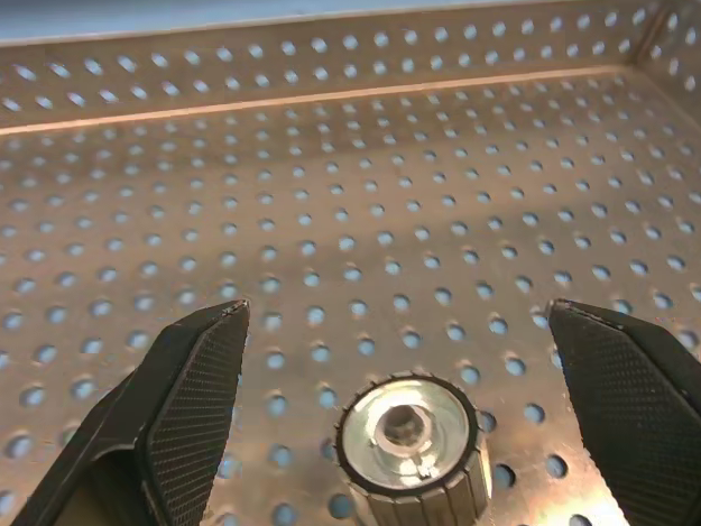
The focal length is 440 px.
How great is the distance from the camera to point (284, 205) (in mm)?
205

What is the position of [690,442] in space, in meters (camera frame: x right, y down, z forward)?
(0.048, 0.025, 0.063)

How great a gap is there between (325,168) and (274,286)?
0.072 meters

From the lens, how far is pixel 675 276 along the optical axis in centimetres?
17.8

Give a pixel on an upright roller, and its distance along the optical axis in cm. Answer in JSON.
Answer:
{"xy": [411, 439], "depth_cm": 11.2}

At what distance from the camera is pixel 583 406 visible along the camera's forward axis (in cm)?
8.9

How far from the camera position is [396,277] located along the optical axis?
0.591 ft

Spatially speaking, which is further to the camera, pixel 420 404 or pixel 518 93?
pixel 518 93

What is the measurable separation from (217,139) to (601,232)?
7.49 inches

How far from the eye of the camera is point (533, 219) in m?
0.199

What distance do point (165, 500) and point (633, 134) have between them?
26.0 centimetres

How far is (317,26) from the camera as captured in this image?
232 mm

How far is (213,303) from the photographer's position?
17.5 centimetres

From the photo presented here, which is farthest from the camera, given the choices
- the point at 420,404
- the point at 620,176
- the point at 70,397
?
the point at 620,176

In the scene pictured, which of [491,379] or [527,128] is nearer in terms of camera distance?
[491,379]

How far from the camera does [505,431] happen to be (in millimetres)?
142

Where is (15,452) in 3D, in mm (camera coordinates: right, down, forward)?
(-108, 61, 140)

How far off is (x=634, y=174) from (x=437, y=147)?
9.4 cm
